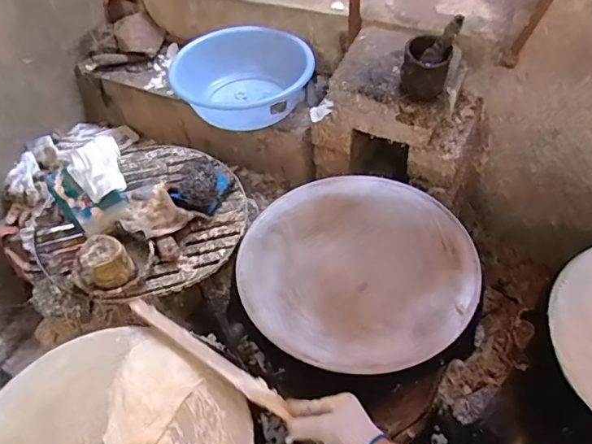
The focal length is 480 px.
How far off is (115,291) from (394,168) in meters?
0.928

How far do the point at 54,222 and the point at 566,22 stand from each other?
1134 millimetres

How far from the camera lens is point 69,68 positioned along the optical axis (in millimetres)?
1498

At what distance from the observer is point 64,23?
4.737ft

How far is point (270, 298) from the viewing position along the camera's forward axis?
74.7 cm

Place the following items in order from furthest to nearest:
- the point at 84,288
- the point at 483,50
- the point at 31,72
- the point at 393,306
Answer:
the point at 31,72 → the point at 483,50 → the point at 84,288 → the point at 393,306

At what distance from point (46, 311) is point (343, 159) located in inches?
31.11

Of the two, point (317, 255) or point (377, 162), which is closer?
point (317, 255)

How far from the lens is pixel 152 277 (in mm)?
848

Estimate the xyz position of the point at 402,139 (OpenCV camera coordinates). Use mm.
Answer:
(256, -197, 1152)

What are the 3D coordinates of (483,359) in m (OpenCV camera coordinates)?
(0.520, 0.382, 1.285)

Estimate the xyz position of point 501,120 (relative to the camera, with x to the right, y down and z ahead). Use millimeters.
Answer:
(547, -268, 1266)

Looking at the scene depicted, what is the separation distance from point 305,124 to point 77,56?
30.35 inches

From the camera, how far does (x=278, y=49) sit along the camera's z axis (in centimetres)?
130.7

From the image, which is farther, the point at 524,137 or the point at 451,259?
the point at 524,137

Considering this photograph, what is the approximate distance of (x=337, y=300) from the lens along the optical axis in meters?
0.746

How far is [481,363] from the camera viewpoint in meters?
1.286

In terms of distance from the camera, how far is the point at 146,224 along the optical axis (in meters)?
0.893

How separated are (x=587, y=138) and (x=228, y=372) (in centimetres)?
106.7

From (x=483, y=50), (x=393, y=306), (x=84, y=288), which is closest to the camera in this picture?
(x=393, y=306)

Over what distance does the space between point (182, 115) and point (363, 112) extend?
1.997ft

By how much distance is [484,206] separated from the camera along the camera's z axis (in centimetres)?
141.9
